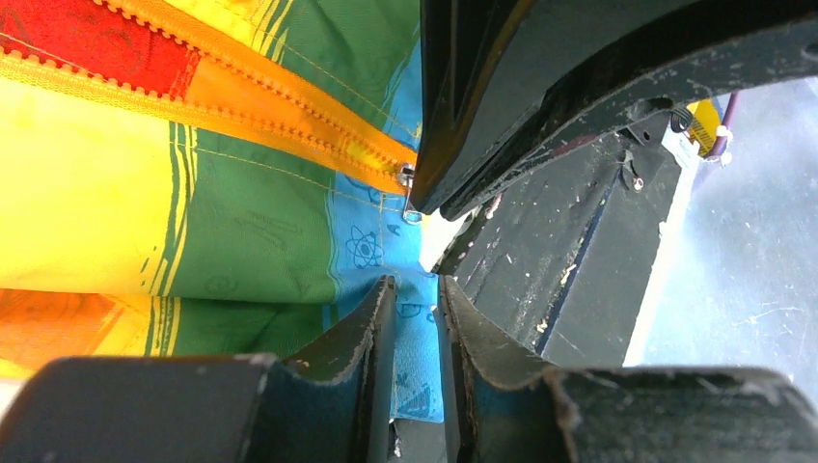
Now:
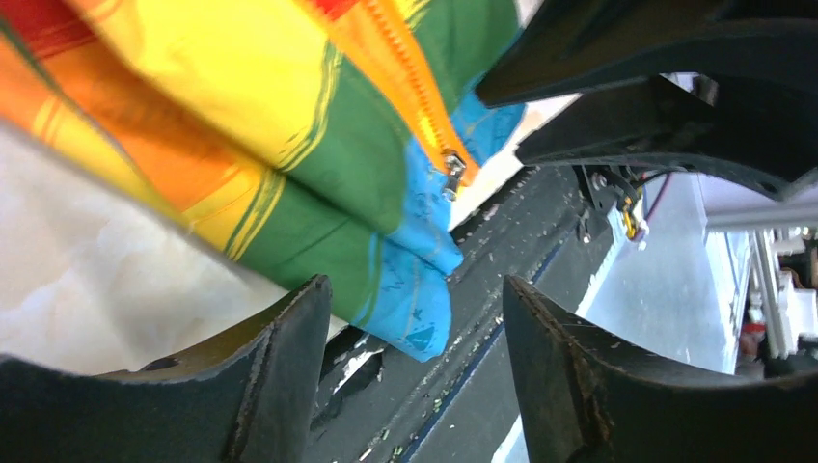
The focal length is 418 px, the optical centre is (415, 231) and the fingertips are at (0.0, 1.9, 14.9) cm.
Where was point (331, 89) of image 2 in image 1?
[188, 181]
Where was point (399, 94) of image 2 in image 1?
[297, 137]
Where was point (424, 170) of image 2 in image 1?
[370, 203]
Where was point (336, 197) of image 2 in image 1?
[240, 297]
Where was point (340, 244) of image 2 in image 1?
[283, 335]
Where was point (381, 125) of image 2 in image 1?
[279, 188]
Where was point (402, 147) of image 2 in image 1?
[324, 194]
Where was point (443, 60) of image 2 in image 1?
[338, 75]
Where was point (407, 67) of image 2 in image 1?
[293, 103]
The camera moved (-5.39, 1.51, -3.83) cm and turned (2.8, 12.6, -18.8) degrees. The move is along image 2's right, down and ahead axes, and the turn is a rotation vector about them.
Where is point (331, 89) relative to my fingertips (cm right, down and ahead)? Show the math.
Same point in image 1: (188, 181)
Lens distortion: small
Without the rotation = (188, 181) rotated by (-2.8, -12.6, 18.8) degrees = (87, 98)
Disparity in x = 87 − 331 = -244 px
Pixels from centre = 87 − 415 = -328 px
Depth = (focal length × move right − pixels from centre × move ahead) / disparity = (418 × (-5.39) − (-328) × (-3.83)) / (-244) = (-2253.02 − 1256.24) / (-244) = -3509.26 / (-244) = 14.4 cm
Right of the camera = (x − centre x) × depth / focal length = (331 − 415) × 14.4 / 418 = -2.9 cm
Down from the camera = (y − centre y) × depth / focal length = (89 − 231) × 14.4 / 418 = -4.9 cm
Offset = (right, down, depth) − fingertips = (-2.9, -4.9, 14.4) − (0.0, 1.9, 14.9) = (-2.9, -6.8, -0.5) cm
Between the fingers? no
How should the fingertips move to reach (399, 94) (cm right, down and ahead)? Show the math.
Same point in image 1: (297, 137)
Lens distortion: small
Without the rotation = (297, 137) rotated by (-2.8, -12.6, 18.8) degrees = (231, 100)
Disparity in x = 231 − 399 = -168 px
Pixels from centre = 231 − 415 = -184 px
Depth = (focal length × move right − pixels from centre × move ahead) / disparity = (418 × (-5.39) − (-184) × (-3.83)) / (-168) = (-2253.02 − 704.72) / (-168) = -2957.74 / (-168) = 17.6 cm
Right of the camera = (x − centre x) × depth / focal length = (399 − 415) × 17.6 / 418 = -0.7 cm
Down from the camera = (y − centre y) × depth / focal length = (94 − 231) × 17.6 / 418 = -5.8 cm
Offset = (right, down, depth) − fingertips = (-0.7, -5.8, 17.6) − (0.0, 1.9, 14.9) = (-0.7, -7.7, 2.7) cm
Between the fingers? no
